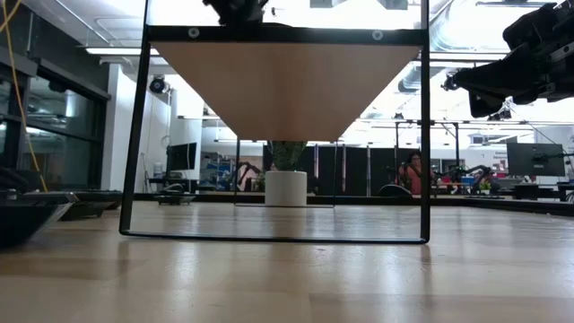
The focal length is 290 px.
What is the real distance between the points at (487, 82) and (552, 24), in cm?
9.5
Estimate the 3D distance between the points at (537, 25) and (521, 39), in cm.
2.6
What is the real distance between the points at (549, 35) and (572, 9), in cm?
3.2
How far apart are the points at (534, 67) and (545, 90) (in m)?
0.034
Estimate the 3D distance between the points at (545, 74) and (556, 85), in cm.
3.1
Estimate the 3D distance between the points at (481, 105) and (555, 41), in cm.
12.5
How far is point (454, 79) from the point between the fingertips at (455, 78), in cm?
0.2
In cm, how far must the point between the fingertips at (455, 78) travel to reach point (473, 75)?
2.0
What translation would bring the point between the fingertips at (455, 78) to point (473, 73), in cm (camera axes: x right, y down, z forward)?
1.8, -0.4, -1.0
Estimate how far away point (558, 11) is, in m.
0.344
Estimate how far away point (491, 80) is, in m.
0.363
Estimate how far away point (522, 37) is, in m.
0.385
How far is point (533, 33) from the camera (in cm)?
37.0
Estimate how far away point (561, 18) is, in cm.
34.3
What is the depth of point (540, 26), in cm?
36.1
